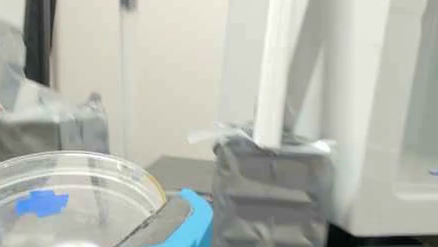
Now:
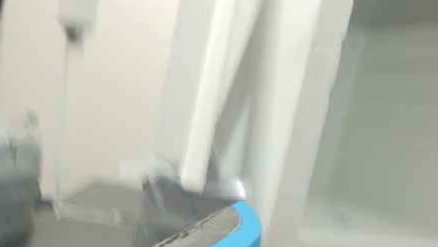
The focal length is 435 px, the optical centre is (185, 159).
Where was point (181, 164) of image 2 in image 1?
[253, 124]
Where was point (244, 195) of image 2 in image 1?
[328, 154]
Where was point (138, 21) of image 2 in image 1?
out of view
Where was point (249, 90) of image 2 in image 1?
[322, 35]
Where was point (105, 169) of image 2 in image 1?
[171, 145]
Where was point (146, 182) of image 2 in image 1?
[217, 144]
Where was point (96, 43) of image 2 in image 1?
[151, 18]
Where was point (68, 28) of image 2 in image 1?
out of view
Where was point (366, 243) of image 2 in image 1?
out of view
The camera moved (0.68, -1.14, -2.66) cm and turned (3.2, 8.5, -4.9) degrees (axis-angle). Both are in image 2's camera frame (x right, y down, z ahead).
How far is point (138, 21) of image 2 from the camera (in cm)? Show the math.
Same point in image 1: out of view, so can't triangulate
Depth by eye ≈ 115.4 cm
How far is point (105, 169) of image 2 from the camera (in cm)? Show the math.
Same point in image 1: (171, 145)
Lens distortion: small
With the camera's turn undone = (171, 145) rotated by (-3.2, -8.5, 4.9) degrees = (106, 165)
Parallax in y = 165 - 169 = -4 px, too small to triangulate
Depth by eye ≈ 121.8 cm
